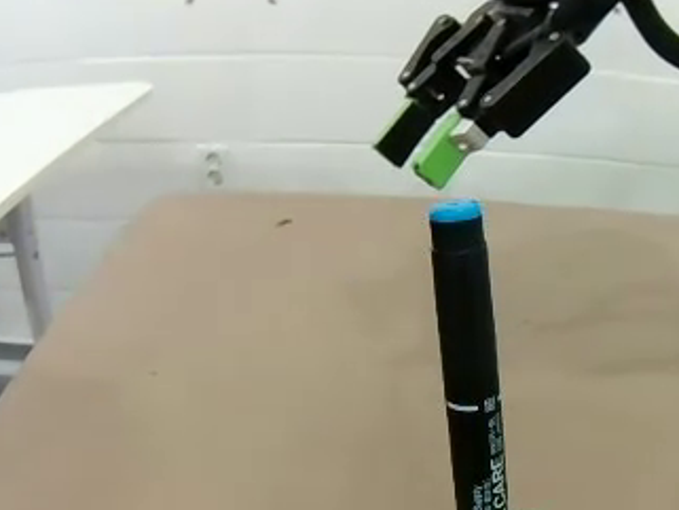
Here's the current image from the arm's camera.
* **the dark-and-blue pen at 468,390 camera depth:** 5 inches
* **range to point 476,430:** 5 inches
* **distance to point 212,60 minus distance to point 364,394:** 47 inches
* **the dark-and-blue pen at 468,390 → point 77,443 length:** 13 inches
* **sensor-to-point 265,7 distance:** 62 inches
* **point 303,280 depth estimate:** 22 inches
